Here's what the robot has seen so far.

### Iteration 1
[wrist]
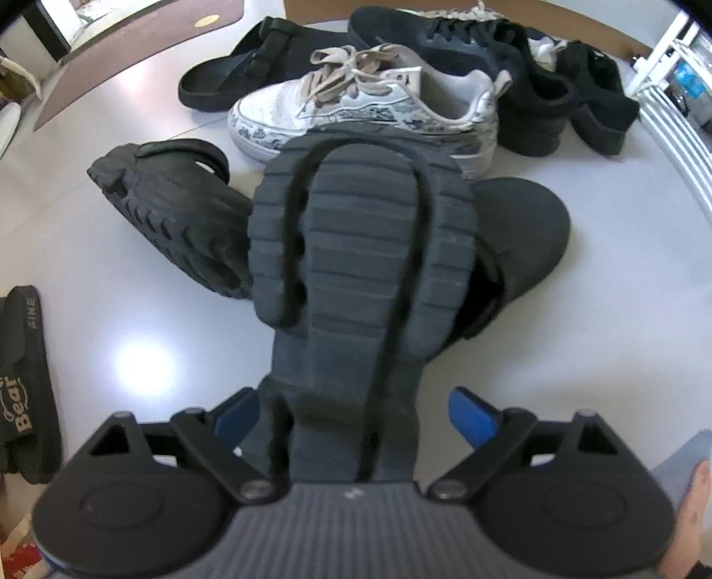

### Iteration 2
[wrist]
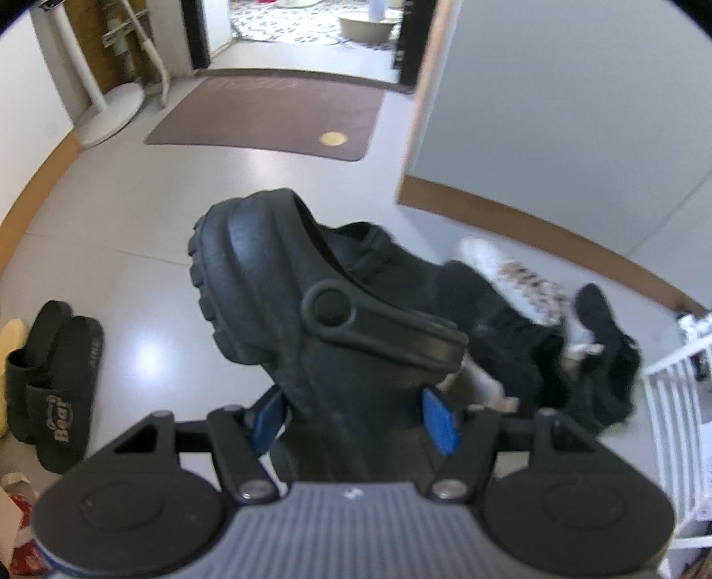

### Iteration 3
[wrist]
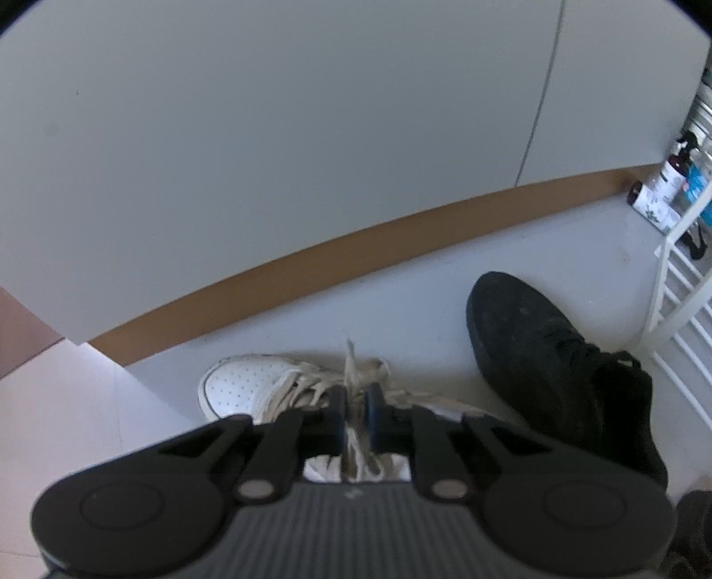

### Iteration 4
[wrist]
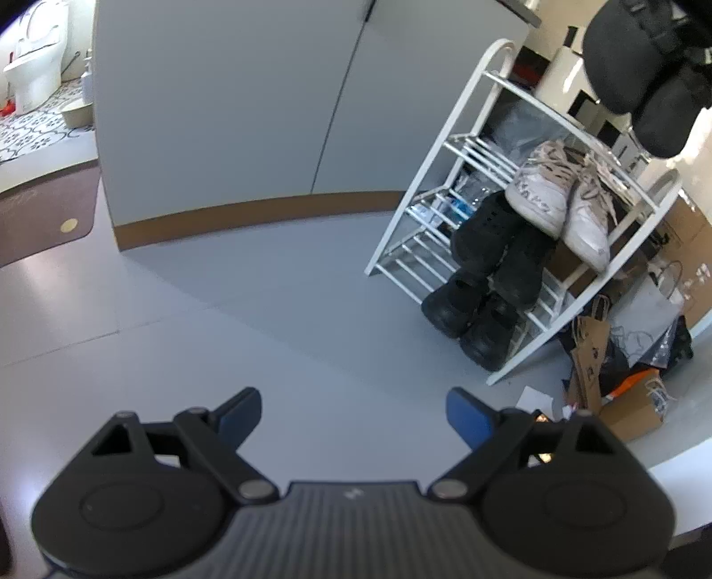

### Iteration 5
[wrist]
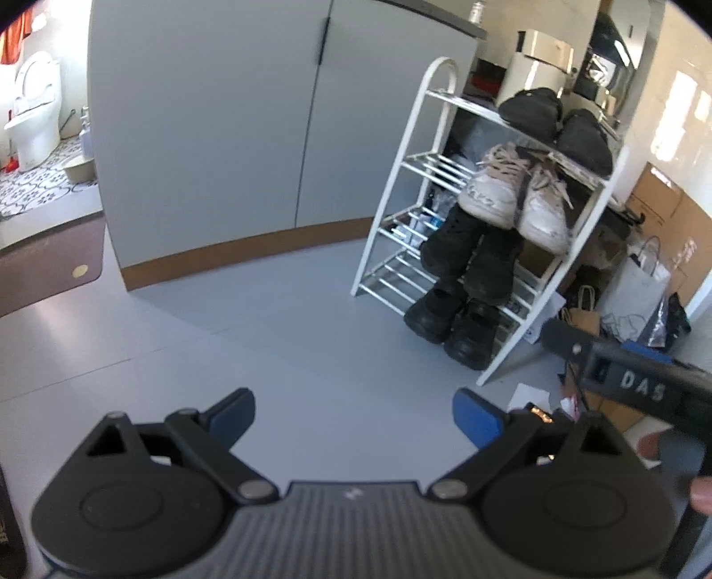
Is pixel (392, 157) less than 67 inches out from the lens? Yes.
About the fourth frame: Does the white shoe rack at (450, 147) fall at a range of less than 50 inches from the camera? Yes.
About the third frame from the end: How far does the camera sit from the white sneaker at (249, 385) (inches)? 9.6 inches.
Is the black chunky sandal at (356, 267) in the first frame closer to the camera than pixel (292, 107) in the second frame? Yes.
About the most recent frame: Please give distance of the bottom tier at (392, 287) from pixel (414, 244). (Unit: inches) 9.6 inches.
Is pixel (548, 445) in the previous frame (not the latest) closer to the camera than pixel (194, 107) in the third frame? Yes.
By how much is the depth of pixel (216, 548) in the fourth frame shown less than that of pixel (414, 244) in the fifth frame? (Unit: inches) 40.1 inches.
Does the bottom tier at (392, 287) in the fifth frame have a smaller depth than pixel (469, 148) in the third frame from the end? No.
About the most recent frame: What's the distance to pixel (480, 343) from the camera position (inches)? 27.7 inches.
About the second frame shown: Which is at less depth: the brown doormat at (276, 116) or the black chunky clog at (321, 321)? The black chunky clog.
